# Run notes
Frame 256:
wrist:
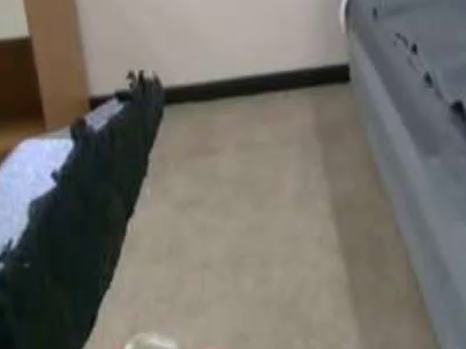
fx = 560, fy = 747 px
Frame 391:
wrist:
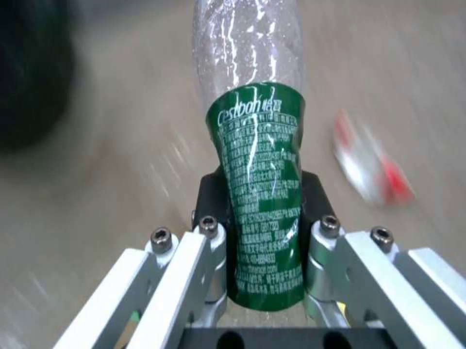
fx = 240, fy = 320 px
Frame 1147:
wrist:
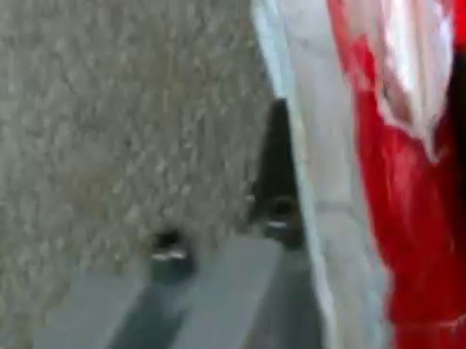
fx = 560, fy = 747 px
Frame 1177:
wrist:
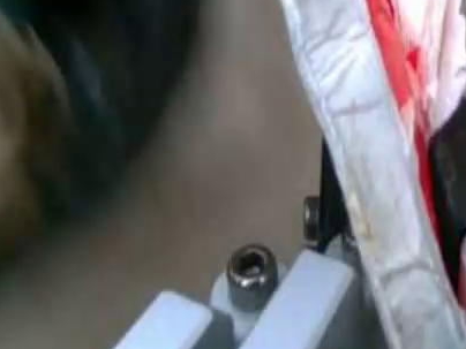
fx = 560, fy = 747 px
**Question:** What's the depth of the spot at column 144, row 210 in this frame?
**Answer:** Its depth is about 0.55 m.

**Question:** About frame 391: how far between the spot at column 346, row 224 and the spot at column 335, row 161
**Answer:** Around 0.10 m, point to point.

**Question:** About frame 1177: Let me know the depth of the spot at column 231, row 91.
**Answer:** It's roughly 0.61 m from the lens.

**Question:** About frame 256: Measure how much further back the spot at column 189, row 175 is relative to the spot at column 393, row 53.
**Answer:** 0.53 m.

